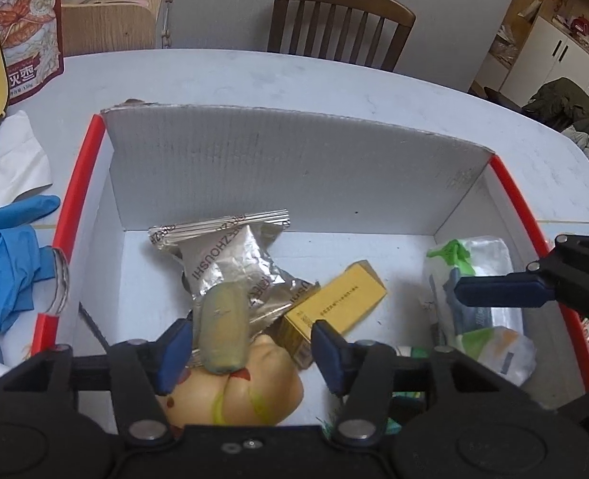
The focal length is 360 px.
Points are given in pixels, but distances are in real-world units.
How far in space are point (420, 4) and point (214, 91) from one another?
1.037 m

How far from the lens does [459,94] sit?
551mm

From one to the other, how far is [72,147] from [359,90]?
36.1cm

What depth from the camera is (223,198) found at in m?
0.232

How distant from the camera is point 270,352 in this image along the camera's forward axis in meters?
0.168

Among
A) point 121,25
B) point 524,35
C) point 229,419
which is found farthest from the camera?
point 524,35

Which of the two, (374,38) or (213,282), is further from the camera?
(374,38)

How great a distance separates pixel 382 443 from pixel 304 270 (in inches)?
7.89

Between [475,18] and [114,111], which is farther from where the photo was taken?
[475,18]

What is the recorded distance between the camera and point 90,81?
13.48 inches

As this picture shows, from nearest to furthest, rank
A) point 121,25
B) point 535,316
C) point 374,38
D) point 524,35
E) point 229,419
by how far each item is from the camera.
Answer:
point 229,419, point 535,316, point 121,25, point 374,38, point 524,35

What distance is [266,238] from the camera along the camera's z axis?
0.224 meters

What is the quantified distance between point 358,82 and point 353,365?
17.62 inches

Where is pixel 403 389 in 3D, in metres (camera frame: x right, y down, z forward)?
(0.031, 0.041, 0.089)

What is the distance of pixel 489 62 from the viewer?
2.324m

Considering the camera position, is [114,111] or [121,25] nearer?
[114,111]

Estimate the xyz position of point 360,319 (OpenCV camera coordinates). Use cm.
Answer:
(4.1, 4.9, 21.5)

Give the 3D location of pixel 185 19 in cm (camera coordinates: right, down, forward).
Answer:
(-30.8, -66.4, 88.1)

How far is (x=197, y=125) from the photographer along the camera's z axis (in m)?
0.184

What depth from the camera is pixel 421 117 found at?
44.9 centimetres

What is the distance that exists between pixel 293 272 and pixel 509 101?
1.903m

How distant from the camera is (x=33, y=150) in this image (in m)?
0.253

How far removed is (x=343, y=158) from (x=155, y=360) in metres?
0.169
